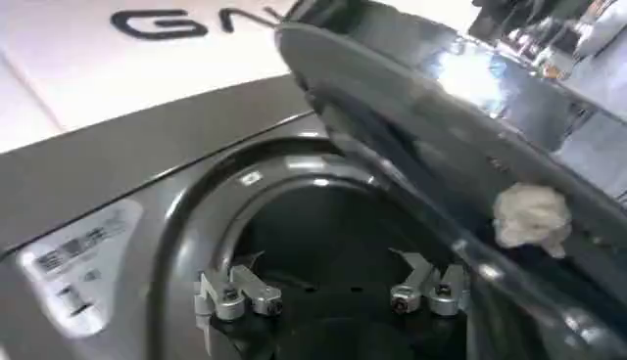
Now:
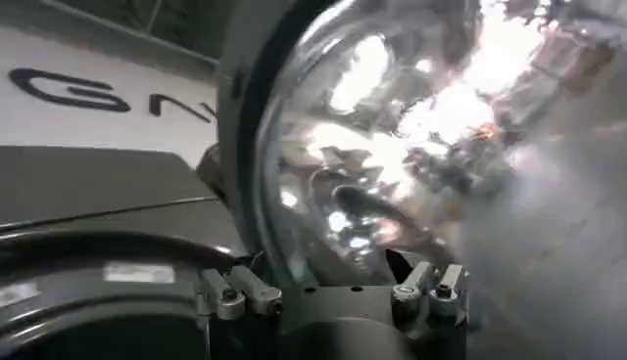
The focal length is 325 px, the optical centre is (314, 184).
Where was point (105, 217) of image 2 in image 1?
[273, 132]
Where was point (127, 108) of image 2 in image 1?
[205, 30]
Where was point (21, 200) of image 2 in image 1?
[230, 127]
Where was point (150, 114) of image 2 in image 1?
[224, 33]
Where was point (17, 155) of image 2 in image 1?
[212, 98]
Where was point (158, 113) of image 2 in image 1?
[231, 30]
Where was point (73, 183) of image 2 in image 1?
[247, 112]
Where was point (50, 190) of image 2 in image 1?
[239, 119]
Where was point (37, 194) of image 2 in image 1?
[234, 122]
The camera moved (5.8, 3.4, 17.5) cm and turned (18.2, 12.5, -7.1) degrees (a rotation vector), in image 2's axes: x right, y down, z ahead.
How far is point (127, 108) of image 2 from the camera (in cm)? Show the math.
In image 1: (205, 30)
Lens distortion: small
With the camera's turn undone = (205, 30) rotated by (-18.2, -12.5, 7.1) degrees = (149, 119)
Parallax in x = 149 − 127 = 22 px
Pixels from centre = 149 − 314 = -165 px
Depth = (focal length × move right − pixels from centre × move ahead) / parallax = (325 × 5.8 − (-165) × 17.5) / 22 = (1885 − (-2887.5)) / 22 = 4772.5 / 22 = 216.9 cm
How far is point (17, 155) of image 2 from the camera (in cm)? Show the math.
In image 1: (212, 98)
Lens distortion: small
With the camera's turn undone = (212, 98) rotated by (-18.2, -12.5, 7.1) degrees = (139, 183)
Parallax in x = 139 − 17 = 122 px
Pixels from centre = 139 − 314 = -175 px
Depth = (focal length × move right − pixels from centre × move ahead) / parallax = (325 × 5.8 − (-175) × 17.5) / 122 = (1885 − (-3062.5)) / 122 = 4947.5 / 122 = 40.6 cm
